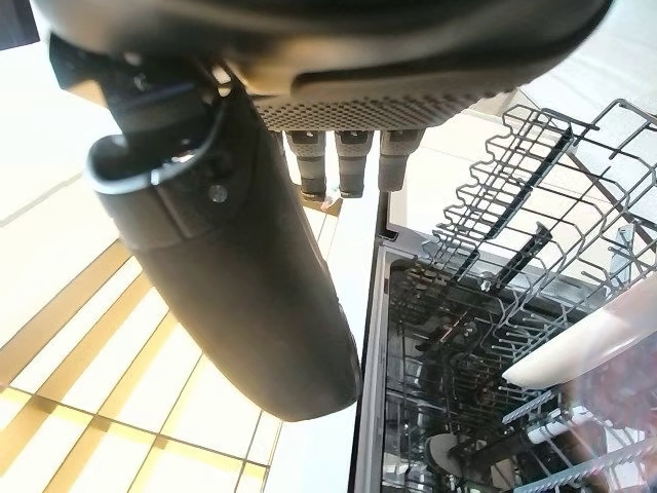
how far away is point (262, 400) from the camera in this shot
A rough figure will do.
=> 9 centimetres.
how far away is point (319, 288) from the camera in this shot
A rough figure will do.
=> 8 centimetres.
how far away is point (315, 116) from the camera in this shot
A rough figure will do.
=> 7 centimetres.
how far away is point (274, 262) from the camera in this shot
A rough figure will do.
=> 6 centimetres.
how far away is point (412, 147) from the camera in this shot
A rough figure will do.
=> 13 centimetres.
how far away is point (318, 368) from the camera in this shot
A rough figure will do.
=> 8 centimetres.
